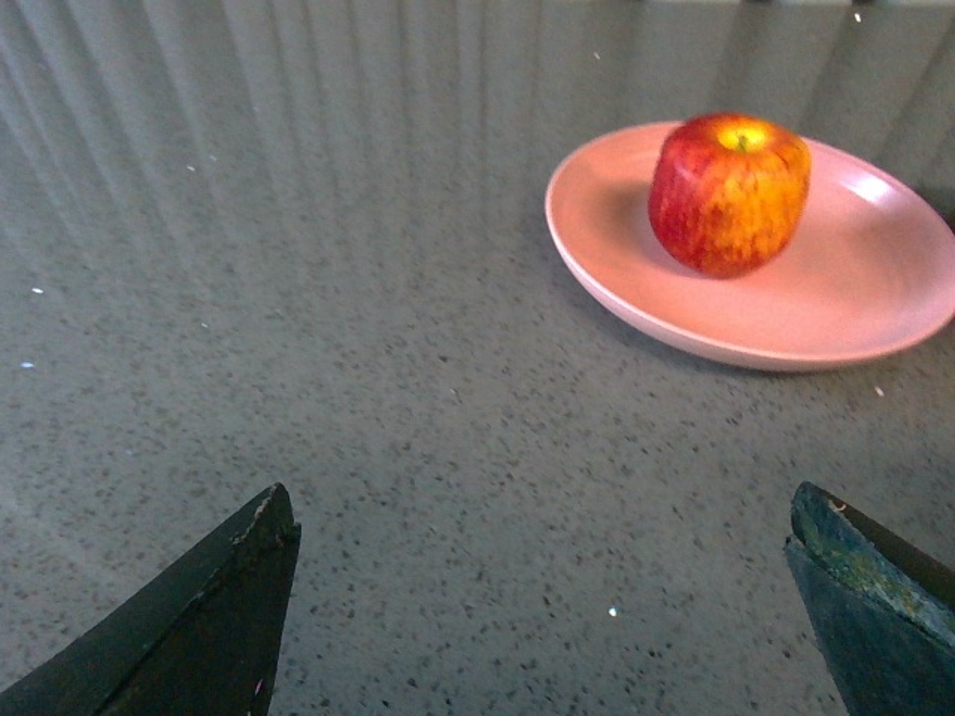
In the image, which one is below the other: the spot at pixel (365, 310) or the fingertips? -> The fingertips
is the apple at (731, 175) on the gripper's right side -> Yes
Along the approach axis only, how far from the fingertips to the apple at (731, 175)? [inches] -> 7.1
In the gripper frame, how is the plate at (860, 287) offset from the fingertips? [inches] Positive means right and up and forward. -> 7.1, -1.7, 7.7
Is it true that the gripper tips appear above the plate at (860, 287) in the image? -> No
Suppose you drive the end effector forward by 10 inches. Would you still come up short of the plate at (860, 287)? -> No
